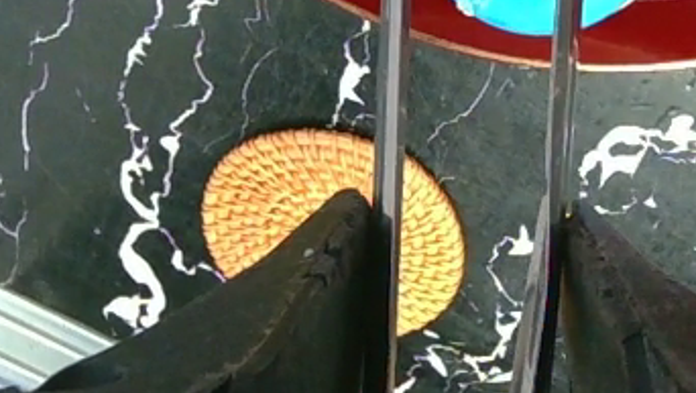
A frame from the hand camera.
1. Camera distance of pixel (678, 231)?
about 29.2 cm
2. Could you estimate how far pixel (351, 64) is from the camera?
about 29.2 cm
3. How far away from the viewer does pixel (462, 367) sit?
about 36.2 cm
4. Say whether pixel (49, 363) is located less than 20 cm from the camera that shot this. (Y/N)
N
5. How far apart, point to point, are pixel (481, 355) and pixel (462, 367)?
about 1.1 cm
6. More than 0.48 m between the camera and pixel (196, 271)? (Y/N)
N
